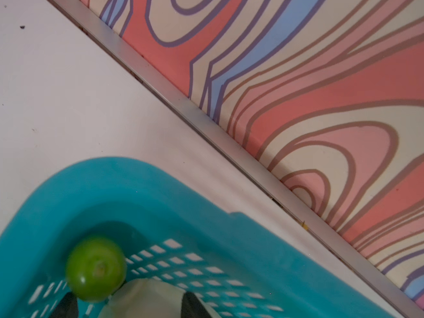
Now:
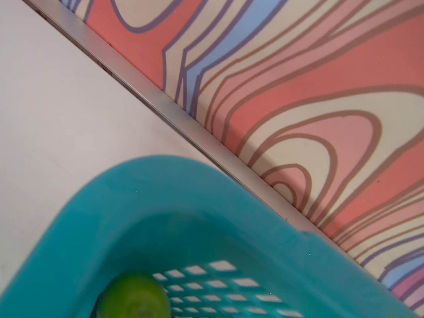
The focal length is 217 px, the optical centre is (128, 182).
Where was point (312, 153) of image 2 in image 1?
[331, 159]
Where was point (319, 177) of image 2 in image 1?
[338, 183]
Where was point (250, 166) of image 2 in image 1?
[270, 170]
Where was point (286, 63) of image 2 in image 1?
[305, 77]
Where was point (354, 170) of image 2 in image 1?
[372, 178]
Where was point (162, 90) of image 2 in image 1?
[188, 98]
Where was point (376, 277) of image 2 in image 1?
[397, 285]
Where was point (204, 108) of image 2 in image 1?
[227, 115]
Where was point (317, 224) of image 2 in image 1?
[336, 229]
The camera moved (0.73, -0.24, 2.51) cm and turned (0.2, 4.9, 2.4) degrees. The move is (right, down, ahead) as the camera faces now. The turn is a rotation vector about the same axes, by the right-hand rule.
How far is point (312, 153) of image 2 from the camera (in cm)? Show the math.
In image 1: (331, 159)
Lens distortion: small
With the camera's turn undone = (331, 159) rotated by (-0.2, -4.9, -2.4) degrees = (298, 154)
Shift in x = 298 - 312 = -14 px
Pixels from centre = 298 - 128 = 170 px
Depth = (focal length · move right - pixels from centre · move ahead) / shift = (217 · 0.73 - 170 · 2.51) / (-14) = (158.41 - 426.7) / (-14) = -268.29 / (-14) = 19.2 cm
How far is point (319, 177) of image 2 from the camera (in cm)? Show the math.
In image 1: (338, 183)
Lens distortion: small
With the camera's turn undone = (338, 183) rotated by (-0.2, -4.9, -2.4) degrees = (305, 176)
Shift in x = 305 - 319 = -14 px
Pixels from centre = 305 - 128 = 177 px
Depth = (focal length · move right - pixels from centre · move ahead) / shift = (217 · 0.73 - 177 · 2.51) / (-14) = (158.41 - 444.27) / (-14) = -285.86 / (-14) = 20.4 cm
